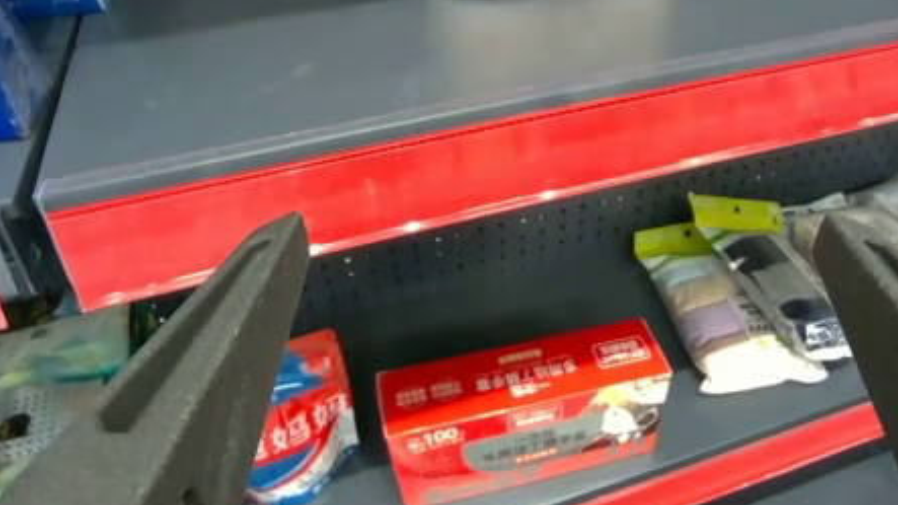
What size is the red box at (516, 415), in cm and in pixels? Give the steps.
True span ≈ 23.0 cm
Endpoints: (388, 443), (668, 384)
Apparent span = √((668 − 388)² + (443 − 384)²) = 286 px
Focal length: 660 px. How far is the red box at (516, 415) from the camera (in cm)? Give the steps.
Distance = focal length × true span / apparent span = 660 × 23.0 / 286 = 53.1 cm
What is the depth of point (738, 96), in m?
0.312
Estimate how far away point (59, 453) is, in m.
0.075
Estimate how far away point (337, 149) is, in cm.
26.4
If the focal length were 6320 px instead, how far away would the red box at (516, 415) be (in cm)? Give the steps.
Distance = focal length × true span / apparent span = 6320 × 23.0 / 286 = 508.3 cm
